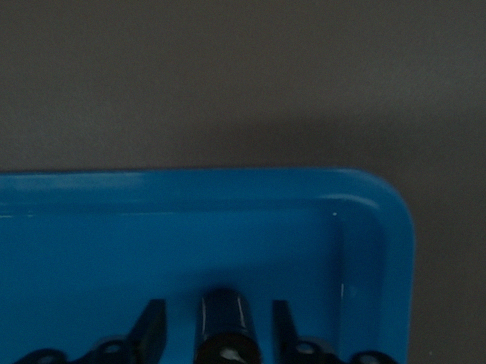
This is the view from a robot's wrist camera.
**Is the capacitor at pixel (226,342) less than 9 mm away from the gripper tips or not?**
Nope

